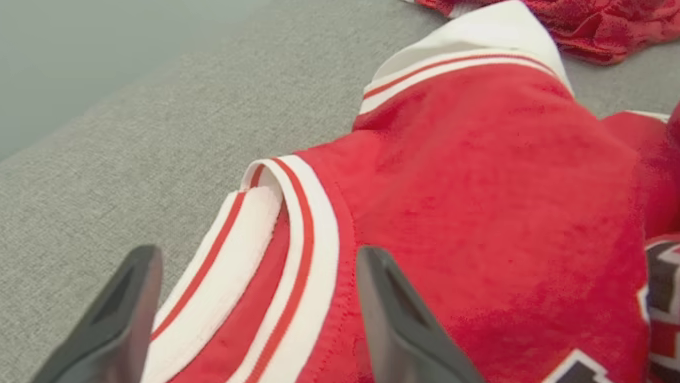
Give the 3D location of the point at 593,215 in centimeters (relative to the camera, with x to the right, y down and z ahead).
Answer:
(6.5, 0.7, 13.9)

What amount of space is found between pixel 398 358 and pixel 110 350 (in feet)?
0.155

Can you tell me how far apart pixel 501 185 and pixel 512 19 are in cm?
9.5

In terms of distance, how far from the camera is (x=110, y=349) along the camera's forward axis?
70mm

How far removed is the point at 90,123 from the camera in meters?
0.283

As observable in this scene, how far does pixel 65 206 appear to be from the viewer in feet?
0.692

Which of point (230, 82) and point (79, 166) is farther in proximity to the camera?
point (230, 82)

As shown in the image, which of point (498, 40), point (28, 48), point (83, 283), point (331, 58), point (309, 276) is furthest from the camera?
point (28, 48)

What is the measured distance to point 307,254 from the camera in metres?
0.156

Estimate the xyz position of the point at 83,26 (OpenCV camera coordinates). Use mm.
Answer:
(-302, -200, 551)

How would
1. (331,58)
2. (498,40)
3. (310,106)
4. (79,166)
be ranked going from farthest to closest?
(331,58), (310,106), (79,166), (498,40)

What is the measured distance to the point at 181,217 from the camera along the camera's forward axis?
0.662 feet

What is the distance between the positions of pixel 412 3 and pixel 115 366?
0.364 meters

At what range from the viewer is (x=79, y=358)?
0.067 metres

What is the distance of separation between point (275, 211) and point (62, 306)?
8.8 cm

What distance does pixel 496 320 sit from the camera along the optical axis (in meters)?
0.126

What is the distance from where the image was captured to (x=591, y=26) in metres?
0.300

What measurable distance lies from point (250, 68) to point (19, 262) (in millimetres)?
189

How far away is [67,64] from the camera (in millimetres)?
547

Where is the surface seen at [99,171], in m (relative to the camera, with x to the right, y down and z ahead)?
(-0.121, -0.011, 0.234)

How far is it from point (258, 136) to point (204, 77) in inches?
3.58

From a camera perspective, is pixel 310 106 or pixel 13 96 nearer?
pixel 310 106
